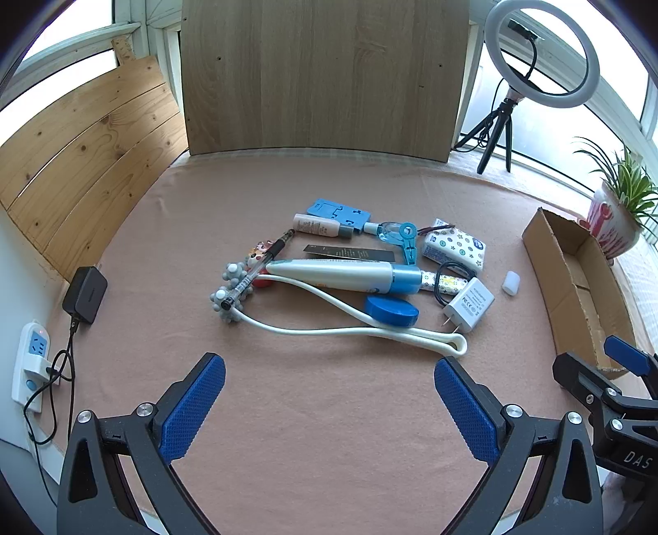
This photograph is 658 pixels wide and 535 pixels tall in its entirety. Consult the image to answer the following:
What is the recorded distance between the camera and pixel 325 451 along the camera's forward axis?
6.70 inches

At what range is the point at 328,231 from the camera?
0.290m

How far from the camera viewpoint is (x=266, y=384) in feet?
0.656

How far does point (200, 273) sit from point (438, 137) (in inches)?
18.95

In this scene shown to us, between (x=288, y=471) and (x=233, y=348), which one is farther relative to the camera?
(x=233, y=348)

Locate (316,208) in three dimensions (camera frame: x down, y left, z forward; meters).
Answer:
(-0.096, 0.019, 0.325)

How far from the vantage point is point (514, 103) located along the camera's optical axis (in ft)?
1.070

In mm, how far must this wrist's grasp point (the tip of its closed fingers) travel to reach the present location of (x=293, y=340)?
102

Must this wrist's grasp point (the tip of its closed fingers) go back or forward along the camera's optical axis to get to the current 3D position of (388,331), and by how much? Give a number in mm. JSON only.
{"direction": "forward", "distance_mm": 82}

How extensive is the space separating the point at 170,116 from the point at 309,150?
13.40 inches

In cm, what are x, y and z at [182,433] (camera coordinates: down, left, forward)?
(5.2, 5.0, 6.4)

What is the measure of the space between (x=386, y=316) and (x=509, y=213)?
0.354 metres

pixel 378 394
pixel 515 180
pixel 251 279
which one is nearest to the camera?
pixel 378 394

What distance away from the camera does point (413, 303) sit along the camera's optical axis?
253 millimetres

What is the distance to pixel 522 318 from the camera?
24.5 centimetres

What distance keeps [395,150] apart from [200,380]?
0.500m

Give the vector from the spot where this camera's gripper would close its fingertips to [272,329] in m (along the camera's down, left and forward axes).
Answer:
(0.007, 0.051, 0.083)

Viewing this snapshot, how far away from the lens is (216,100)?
1.186 ft

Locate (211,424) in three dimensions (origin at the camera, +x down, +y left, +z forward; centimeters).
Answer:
(12.3, 10.2, 17.4)

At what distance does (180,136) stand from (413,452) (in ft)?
2.240

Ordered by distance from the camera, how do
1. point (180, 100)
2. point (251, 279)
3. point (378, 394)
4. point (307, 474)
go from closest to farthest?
point (307, 474), point (378, 394), point (251, 279), point (180, 100)

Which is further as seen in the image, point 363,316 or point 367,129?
point 367,129

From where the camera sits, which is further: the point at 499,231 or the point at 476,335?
the point at 499,231

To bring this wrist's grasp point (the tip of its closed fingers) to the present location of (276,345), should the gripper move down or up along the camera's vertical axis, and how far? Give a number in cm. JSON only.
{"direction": "down", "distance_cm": 2.4}

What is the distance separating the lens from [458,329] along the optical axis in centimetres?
23.6

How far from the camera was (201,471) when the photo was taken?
14.9 cm

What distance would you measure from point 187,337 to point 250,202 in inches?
8.21
